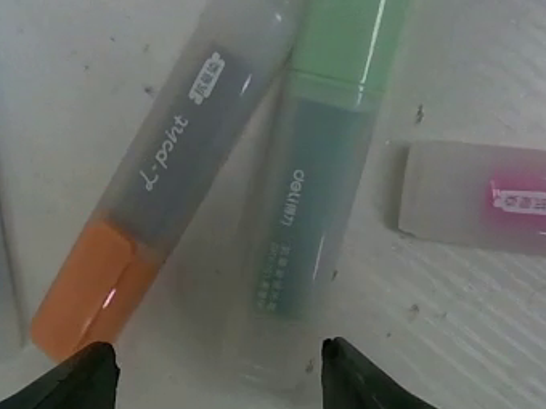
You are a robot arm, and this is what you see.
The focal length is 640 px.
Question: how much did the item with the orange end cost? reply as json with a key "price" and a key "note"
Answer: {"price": null, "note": "can't tell the price from the photo"}

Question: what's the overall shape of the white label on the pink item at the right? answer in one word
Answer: rectangular

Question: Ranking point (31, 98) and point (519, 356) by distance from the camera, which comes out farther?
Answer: Point (31, 98)

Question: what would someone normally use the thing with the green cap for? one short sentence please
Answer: it looks like a marker or highlighter, normally used for marking or highlighting text.

